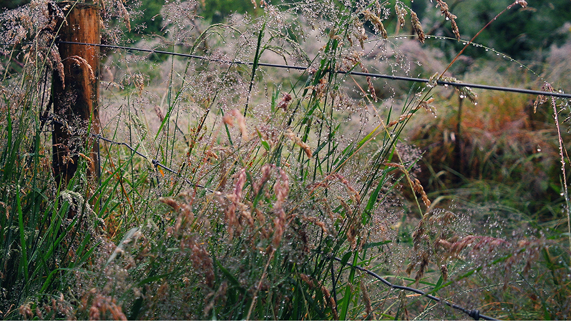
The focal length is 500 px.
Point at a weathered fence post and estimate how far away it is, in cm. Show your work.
Pixel: (77, 93)
Edges: (65, 186), (82, 4)
Size in pixels = √((82 - 65)² + (186 - 4)²) = 183 px
True size ≈ 85.0 cm
Depth = focal length × true size / size in pixels = 500 × 85.0 / 183 = 232.2 cm
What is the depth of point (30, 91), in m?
2.145
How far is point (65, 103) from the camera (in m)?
2.290
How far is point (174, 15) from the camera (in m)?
2.217
